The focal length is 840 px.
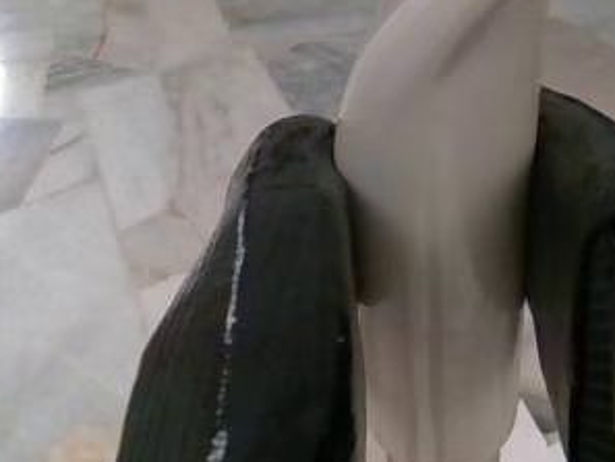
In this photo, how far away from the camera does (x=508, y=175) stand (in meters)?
0.080

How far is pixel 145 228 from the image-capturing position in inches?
44.12

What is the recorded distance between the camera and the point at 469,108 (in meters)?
0.072

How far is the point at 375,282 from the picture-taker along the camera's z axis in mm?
89

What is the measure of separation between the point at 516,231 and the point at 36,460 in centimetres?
90.9

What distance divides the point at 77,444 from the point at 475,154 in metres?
0.908

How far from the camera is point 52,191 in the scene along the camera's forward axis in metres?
1.193

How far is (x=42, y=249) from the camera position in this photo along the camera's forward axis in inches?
44.05

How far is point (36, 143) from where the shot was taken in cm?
127.1

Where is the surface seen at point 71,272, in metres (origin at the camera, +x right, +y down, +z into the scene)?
(-0.297, 0.050, 1.084)

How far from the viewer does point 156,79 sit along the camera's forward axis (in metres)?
1.350

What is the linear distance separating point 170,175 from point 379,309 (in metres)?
1.118

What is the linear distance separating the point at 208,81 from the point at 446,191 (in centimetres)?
128.4

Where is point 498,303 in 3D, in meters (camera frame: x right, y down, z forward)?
(0.021, 0.008, 0.093)

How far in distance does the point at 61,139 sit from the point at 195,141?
209 mm

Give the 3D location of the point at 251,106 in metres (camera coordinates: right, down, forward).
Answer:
(-0.084, -0.190, 1.276)

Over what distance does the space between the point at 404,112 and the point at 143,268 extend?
1.026 metres

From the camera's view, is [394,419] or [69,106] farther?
[69,106]

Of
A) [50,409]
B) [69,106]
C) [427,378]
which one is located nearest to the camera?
[427,378]

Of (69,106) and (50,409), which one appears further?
(69,106)

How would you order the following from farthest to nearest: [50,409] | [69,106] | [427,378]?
[69,106]
[50,409]
[427,378]

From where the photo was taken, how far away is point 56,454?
912mm
